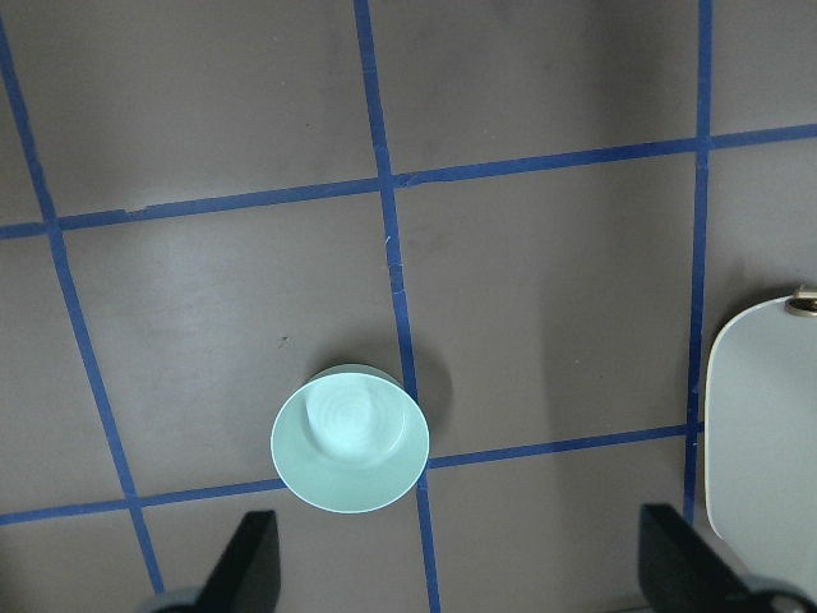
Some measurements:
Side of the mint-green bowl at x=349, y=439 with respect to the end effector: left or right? left
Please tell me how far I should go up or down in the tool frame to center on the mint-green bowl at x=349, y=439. 8.3 cm down
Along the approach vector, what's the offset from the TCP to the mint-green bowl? 32.4 cm
